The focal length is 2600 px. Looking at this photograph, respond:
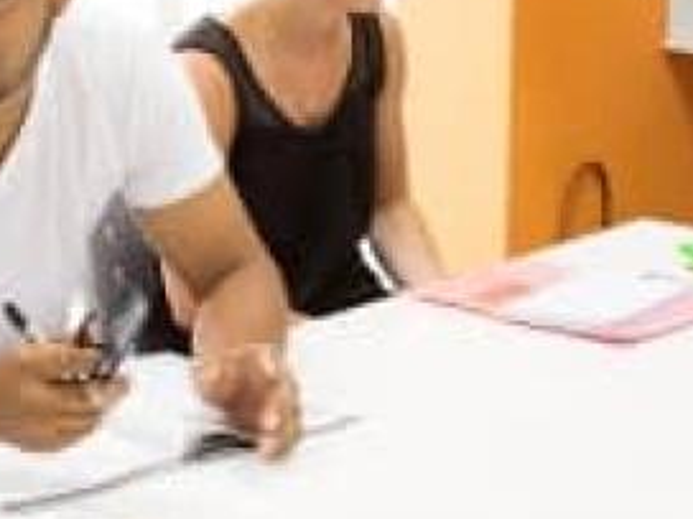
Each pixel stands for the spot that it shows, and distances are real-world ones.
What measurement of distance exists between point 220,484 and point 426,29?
2.50 m

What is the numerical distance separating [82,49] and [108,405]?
55 cm

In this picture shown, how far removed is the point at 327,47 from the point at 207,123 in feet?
1.00

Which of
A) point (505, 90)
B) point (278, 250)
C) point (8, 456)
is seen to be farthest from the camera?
point (505, 90)

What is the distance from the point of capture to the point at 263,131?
3077 millimetres

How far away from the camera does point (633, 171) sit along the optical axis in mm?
4709

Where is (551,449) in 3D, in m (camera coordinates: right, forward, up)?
(0.17, 2.23, -0.16)

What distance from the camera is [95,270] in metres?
2.66

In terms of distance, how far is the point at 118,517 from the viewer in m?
2.05

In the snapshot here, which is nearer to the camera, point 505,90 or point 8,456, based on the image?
point 8,456

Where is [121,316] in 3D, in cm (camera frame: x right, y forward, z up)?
(-23, 263, -6)

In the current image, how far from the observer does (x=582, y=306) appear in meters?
2.68

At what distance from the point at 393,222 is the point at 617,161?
1441mm

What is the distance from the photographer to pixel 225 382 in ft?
7.23

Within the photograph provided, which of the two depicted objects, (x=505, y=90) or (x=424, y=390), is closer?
(x=424, y=390)

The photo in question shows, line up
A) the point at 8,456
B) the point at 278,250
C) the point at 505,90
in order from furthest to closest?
the point at 505,90 > the point at 278,250 > the point at 8,456

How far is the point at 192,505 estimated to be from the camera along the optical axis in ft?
6.80

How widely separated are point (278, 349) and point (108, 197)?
11.5 inches

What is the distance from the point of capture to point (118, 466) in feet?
7.05

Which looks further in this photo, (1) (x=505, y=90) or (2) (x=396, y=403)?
(1) (x=505, y=90)

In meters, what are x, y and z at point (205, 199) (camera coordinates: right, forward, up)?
(-0.15, 2.69, 0.06)

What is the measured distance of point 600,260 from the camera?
2.91m

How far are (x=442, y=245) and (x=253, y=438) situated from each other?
2378mm
